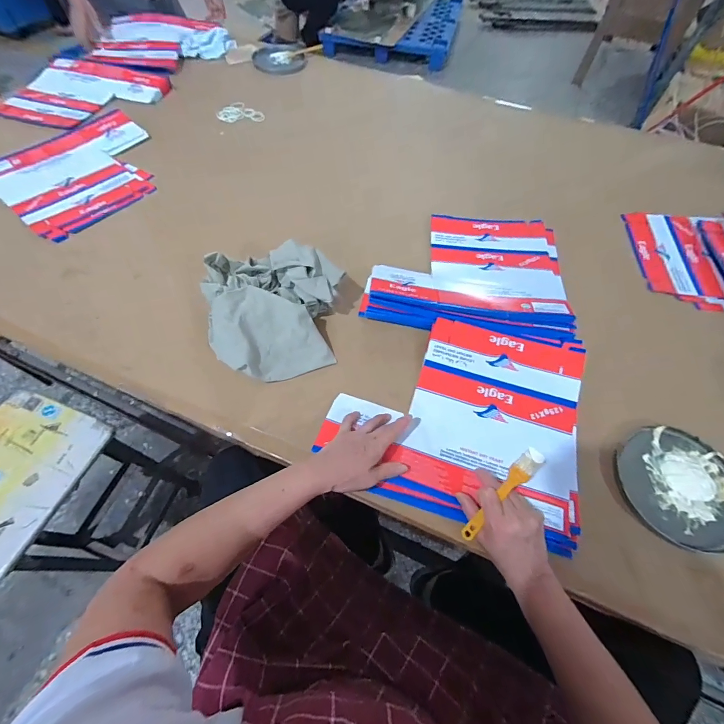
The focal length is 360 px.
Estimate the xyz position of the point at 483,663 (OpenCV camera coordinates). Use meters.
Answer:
(0.157, 0.391, 0.464)

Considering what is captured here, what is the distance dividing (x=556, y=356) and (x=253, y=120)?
3.224ft

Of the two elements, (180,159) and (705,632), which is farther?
(180,159)

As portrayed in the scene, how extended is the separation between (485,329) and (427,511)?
0.310m

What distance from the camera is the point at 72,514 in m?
1.080

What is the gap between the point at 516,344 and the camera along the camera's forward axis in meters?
0.586

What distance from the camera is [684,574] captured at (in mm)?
444

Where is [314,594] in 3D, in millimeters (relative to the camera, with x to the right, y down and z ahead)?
(-61, 302, 465)

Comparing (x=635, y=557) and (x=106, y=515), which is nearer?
(x=635, y=557)

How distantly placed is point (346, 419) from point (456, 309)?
26.7cm

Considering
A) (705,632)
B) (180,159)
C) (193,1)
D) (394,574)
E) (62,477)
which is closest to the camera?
(705,632)

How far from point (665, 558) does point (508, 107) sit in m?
1.068

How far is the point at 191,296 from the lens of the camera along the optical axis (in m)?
0.668

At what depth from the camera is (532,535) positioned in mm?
411

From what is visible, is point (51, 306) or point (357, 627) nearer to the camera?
point (357, 627)

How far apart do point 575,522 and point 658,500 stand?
0.454 feet

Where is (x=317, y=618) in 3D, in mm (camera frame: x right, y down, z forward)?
(-56, 320, 446)

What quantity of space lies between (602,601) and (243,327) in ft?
1.998

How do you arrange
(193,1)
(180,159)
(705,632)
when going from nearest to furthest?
1. (705,632)
2. (180,159)
3. (193,1)

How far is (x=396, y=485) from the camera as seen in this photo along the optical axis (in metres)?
0.486

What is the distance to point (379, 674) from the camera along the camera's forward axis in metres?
0.411

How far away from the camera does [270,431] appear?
59.9 cm

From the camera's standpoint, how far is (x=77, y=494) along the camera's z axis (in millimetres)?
1088
